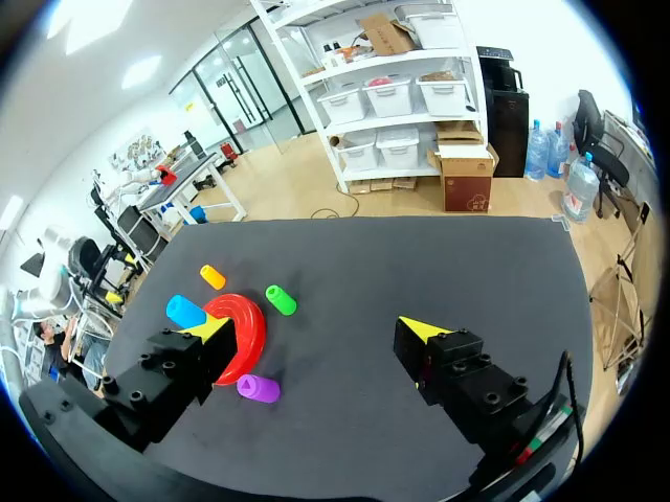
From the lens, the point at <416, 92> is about 1.18 metres away.
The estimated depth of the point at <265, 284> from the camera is 0.40 metres.
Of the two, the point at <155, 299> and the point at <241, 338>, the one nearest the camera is the point at <241, 338>.
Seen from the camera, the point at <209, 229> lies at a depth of 0.65 metres.
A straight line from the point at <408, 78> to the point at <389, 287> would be 1.47 metres long.
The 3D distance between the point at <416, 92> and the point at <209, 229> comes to 1.54 metres.
